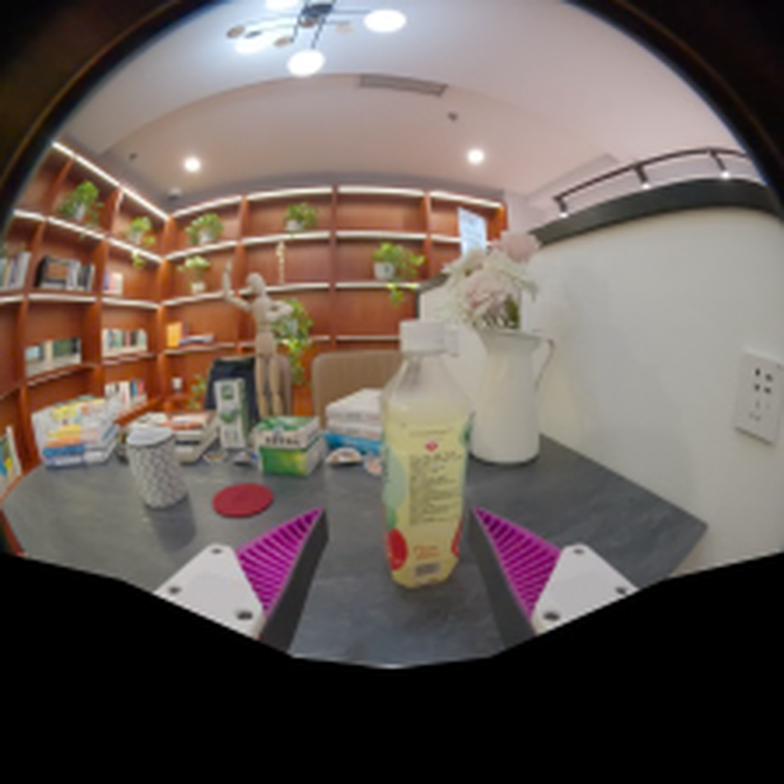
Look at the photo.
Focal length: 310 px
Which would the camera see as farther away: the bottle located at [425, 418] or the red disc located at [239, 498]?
Looks like the red disc.

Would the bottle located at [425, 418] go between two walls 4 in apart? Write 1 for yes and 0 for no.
1

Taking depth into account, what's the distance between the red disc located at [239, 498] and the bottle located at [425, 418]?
Around 319 mm.

